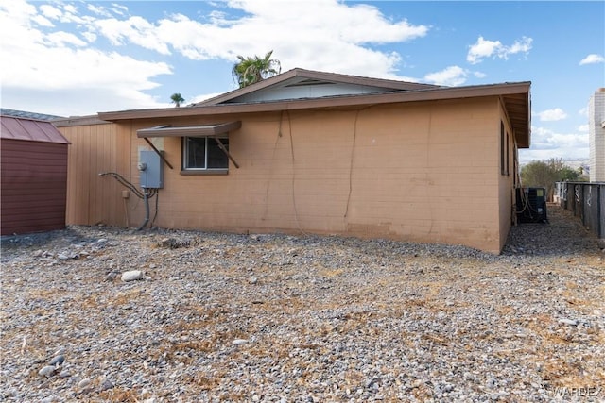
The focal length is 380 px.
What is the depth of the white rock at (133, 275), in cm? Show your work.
Edge pixels: (120, 277), (143, 273)
True size ~ 30.6 cm
Size in pixels = sqrt((143 - 120)**2 + (277 - 273)**2) = 23 px
Distance = focal length * true size / size in pixels = 380 * 30.6 / 23 = 505.6 cm
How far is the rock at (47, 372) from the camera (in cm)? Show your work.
Edge pixels: (38, 371), (55, 371)
True size ~ 11.7 cm
Size in pixels = 55 - 38 = 17 px
Distance = focal length * true size / size in pixels = 380 * 11.7 / 17 = 261.5 cm
